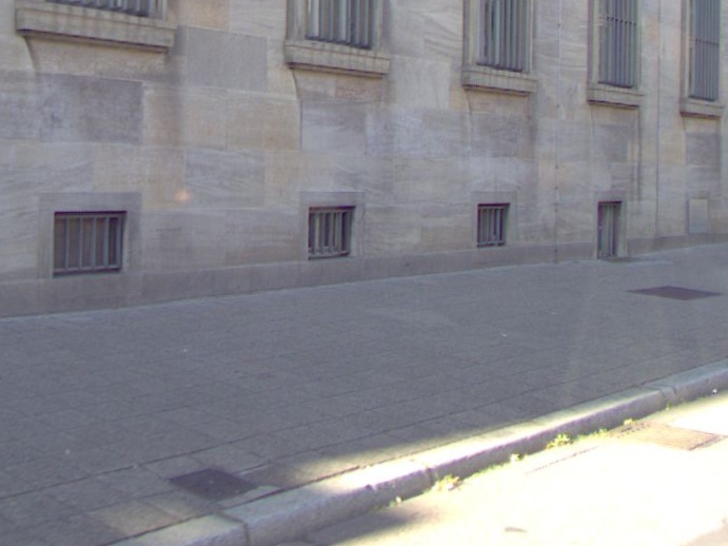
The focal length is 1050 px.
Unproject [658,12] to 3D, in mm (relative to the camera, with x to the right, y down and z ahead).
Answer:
(4468, -3960, 17583)

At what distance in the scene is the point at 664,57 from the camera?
1788 cm

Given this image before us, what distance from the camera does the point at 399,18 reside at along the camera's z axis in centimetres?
1209

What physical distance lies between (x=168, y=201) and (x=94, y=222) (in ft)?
2.55

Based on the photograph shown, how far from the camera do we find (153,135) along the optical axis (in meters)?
9.09

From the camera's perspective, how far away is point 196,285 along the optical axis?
968 cm

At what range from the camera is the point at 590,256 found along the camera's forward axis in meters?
15.9

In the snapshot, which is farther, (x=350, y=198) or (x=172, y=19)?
(x=350, y=198)

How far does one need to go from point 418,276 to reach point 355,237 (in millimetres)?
868

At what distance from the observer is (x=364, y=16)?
1170 centimetres

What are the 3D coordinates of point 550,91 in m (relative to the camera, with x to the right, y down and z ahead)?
(2.44, -2.38, 15.00)

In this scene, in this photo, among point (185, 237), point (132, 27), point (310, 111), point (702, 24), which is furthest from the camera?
point (702, 24)

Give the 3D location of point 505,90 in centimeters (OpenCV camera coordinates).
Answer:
(173, -226, 1401)

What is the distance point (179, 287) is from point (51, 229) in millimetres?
1559

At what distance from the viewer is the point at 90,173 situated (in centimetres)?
857

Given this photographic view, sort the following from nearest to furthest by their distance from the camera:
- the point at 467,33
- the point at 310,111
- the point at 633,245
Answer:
the point at 310,111
the point at 467,33
the point at 633,245

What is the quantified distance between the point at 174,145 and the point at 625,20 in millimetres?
9688

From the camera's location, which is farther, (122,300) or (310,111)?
(310,111)

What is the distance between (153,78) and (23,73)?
142 centimetres

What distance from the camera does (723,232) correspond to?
20141 millimetres

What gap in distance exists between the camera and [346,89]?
1136cm

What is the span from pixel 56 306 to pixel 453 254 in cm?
600

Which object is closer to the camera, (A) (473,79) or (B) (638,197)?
(A) (473,79)
